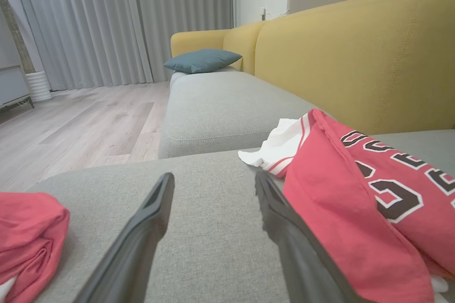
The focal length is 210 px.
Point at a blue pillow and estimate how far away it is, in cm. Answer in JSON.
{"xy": [205, 60], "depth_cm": 153.6}
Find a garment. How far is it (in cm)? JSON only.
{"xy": [4, 226], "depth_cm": 19.1}
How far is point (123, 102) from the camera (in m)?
2.33
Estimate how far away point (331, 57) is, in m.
0.69
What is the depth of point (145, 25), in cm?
308.0
